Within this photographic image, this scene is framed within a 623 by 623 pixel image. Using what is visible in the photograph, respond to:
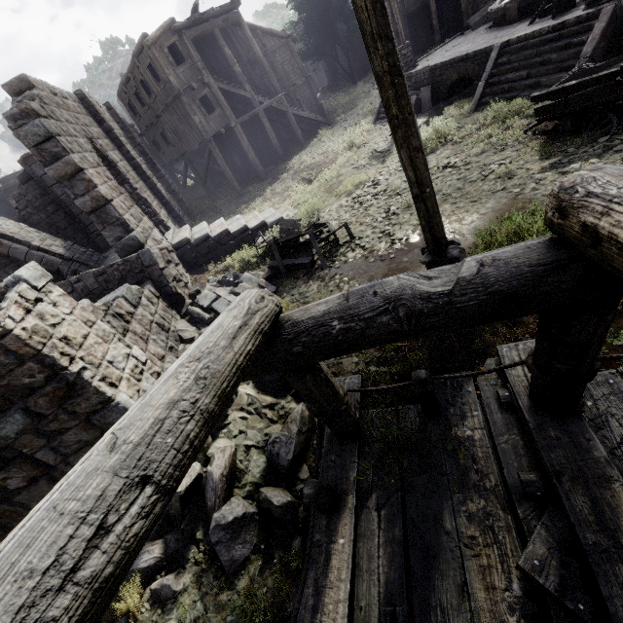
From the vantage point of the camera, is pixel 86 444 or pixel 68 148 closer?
pixel 86 444

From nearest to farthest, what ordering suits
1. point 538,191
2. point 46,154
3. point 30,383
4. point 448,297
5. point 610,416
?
point 448,297
point 610,416
point 30,383
point 538,191
point 46,154

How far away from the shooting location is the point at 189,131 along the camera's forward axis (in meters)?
21.0

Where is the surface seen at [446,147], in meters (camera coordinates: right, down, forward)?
(4.70, -5.71, 10.85)

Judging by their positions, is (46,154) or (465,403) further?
(46,154)

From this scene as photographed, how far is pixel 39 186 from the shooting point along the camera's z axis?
17953mm

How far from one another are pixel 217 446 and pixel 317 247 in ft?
18.9

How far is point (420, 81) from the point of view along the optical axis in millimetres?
15945

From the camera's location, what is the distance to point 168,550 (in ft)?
13.8

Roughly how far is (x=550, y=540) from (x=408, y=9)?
130 feet

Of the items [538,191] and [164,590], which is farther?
[538,191]

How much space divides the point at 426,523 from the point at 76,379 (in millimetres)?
4251

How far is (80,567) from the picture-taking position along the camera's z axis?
972 millimetres

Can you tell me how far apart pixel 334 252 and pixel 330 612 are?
760 cm

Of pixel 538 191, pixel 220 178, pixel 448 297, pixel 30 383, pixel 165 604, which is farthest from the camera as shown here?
pixel 220 178

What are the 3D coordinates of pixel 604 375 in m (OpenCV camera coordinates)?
(3.17, 0.69, 3.38)

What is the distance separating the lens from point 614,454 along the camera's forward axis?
113 inches

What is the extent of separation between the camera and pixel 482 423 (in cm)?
371

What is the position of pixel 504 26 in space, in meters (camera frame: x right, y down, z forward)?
(8.52, -12.56, 13.74)

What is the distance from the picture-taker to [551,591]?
2369 millimetres

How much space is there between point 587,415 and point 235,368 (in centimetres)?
361

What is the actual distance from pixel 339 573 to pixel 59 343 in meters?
4.02

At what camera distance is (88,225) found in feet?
62.5
